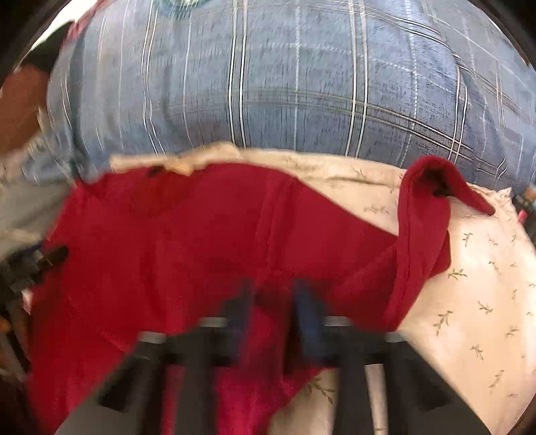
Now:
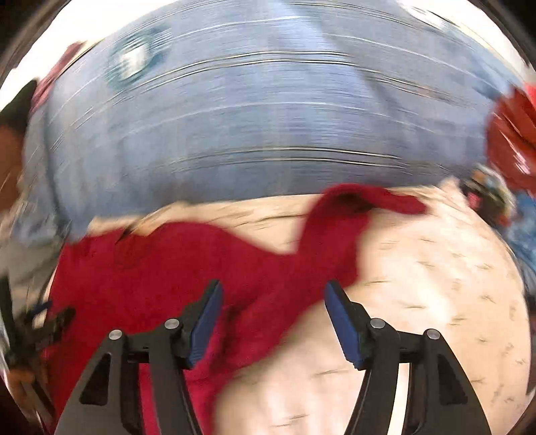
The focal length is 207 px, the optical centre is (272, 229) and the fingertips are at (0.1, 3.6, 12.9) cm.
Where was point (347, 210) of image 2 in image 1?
[431, 189]
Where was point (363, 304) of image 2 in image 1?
[446, 298]
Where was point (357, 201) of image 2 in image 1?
[439, 182]
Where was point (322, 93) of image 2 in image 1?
[411, 61]
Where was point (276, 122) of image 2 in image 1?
[360, 76]
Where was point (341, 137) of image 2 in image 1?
[426, 111]
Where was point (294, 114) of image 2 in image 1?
[381, 73]
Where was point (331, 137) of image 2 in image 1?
[416, 108]
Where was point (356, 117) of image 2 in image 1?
[441, 95]
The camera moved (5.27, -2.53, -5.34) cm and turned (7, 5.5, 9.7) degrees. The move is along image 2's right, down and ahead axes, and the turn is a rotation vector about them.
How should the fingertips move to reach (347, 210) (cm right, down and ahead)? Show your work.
In image 1: (431, 189)
Lens distortion: too large to triangulate
Estimated depth ≈ 23.6 cm
Right of the camera ≈ 9.0 cm
Down from the camera ≈ -2.3 cm
From the fingertips = (right, down, depth) - fingertips = (9.0, -2.3, 23.6) - (0.1, 3.6, 12.9) = (8.9, -5.9, 10.7) cm
Between the fingers? no
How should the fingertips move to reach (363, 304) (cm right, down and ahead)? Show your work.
In image 1: (446, 298)
Lens distortion: too large to triangulate
Estimated depth ≈ 17.8 cm
Right of the camera ≈ 9.0 cm
Down from the camera ≈ 7.4 cm
From the fingertips = (right, down, depth) - fingertips = (9.0, 7.4, 17.8) - (0.1, 3.6, 12.9) = (8.9, 3.8, 4.9) cm
Between the fingers? no
